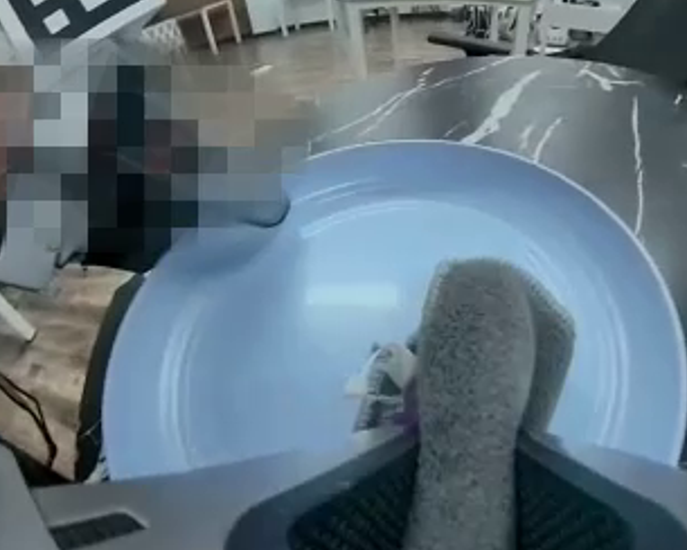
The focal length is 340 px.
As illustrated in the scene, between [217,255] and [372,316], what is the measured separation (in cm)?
9.9

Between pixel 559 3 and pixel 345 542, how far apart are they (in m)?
1.618

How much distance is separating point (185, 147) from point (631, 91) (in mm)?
486

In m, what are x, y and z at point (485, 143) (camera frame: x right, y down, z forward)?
(0.115, -0.115, 0.260)

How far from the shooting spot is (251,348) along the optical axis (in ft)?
0.588

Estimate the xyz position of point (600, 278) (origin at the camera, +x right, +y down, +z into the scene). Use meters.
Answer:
(0.123, 0.003, 0.133)

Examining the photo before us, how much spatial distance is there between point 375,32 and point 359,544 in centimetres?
488.3

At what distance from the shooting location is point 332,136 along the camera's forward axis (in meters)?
0.321

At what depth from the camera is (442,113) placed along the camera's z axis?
1.022 feet

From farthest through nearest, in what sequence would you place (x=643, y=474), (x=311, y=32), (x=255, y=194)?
(x=311, y=32)
(x=255, y=194)
(x=643, y=474)

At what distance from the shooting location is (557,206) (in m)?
0.162

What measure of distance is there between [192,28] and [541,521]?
652.1cm

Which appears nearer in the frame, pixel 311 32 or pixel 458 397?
pixel 458 397

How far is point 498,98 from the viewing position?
320mm

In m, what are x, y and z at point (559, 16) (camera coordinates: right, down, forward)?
(0.769, -1.061, 0.956)

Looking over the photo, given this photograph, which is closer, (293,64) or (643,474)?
(643,474)

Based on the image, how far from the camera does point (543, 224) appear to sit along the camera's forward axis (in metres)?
0.169

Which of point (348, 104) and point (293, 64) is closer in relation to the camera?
point (348, 104)

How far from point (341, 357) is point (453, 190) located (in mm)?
127

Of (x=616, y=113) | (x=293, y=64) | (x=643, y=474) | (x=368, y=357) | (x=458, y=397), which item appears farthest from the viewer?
(x=293, y=64)

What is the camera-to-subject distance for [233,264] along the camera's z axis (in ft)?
0.684

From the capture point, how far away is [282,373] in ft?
0.548

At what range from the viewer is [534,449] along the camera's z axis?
0.077 metres
